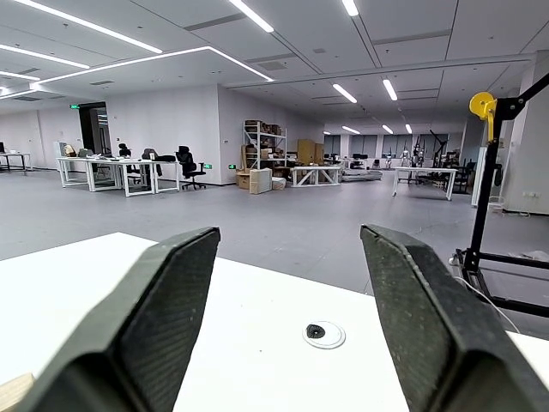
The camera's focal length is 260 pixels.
> Can you tell me which is farther away, the spot at pixel column 61, row 282 or the spot at pixel column 302, row 324?
Probably the spot at pixel column 61, row 282.
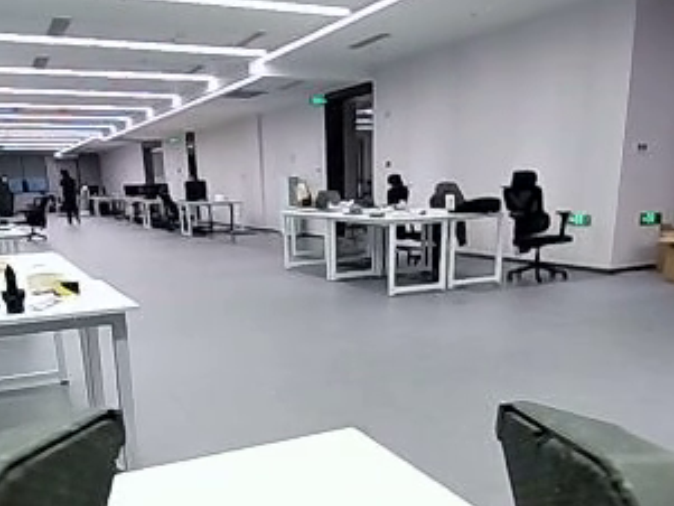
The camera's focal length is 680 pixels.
> Can you tell me which is farther away, the spot at pixel column 238, row 486 or the spot at pixel column 529, row 442?
Probably the spot at pixel column 238, row 486.
